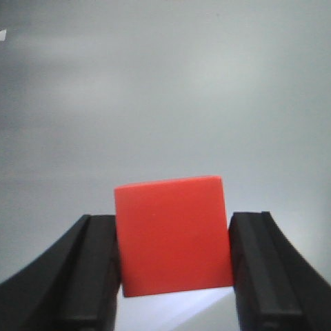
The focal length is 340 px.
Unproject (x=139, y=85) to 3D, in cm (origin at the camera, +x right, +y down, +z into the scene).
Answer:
(-11.2, -34.0, 143.6)

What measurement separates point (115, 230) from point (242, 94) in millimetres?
1377

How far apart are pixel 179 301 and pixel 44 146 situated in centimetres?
72.7

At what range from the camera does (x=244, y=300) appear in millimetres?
92

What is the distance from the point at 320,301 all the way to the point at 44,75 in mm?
1539

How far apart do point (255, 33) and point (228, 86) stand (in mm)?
357

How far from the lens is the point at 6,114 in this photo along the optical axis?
1353mm

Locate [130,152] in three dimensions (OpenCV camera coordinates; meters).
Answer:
(-0.130, -0.050, 1.279)

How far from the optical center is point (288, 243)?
0.097m

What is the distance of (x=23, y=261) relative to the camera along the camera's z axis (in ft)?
3.523

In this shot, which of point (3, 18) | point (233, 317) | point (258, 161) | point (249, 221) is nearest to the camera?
point (249, 221)

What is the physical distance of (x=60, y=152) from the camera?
1.274 m

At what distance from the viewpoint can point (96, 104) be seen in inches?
54.45

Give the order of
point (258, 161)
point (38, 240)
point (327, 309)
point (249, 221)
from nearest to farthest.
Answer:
1. point (327, 309)
2. point (249, 221)
3. point (38, 240)
4. point (258, 161)

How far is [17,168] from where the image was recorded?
124.1cm

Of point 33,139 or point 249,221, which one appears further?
point 33,139

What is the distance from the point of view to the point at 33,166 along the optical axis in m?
1.243

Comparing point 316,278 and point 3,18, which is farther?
point 3,18

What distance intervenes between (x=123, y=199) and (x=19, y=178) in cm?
121.9

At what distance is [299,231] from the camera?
114.0cm

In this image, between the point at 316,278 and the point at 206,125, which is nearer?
the point at 316,278

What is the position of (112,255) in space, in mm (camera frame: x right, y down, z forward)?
(-15, 25, 99)

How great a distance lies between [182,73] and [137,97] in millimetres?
230
